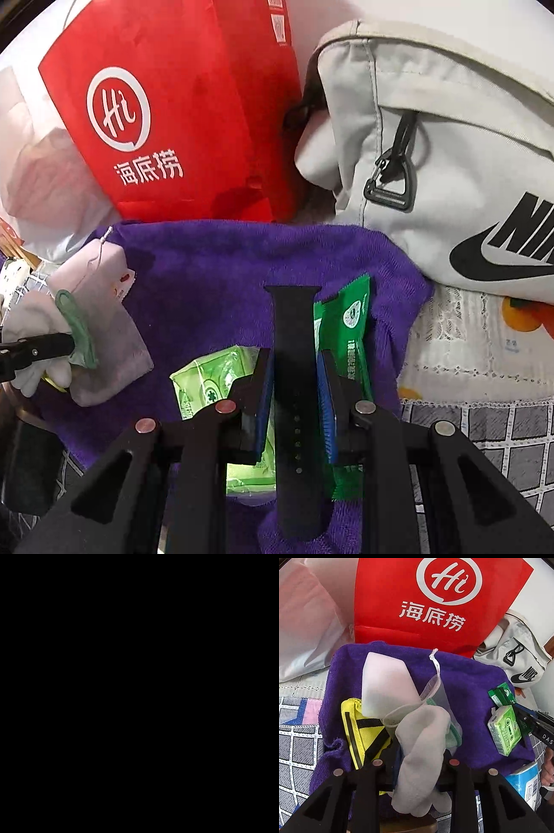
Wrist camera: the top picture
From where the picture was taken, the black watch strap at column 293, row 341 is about 120 mm away.
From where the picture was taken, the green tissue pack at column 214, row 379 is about 121 mm away.
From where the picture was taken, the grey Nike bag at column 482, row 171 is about 103 mm away.
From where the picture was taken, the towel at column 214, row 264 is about 225 mm away.
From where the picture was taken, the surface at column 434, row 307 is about 168 mm away.
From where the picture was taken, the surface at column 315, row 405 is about 102 mm away.
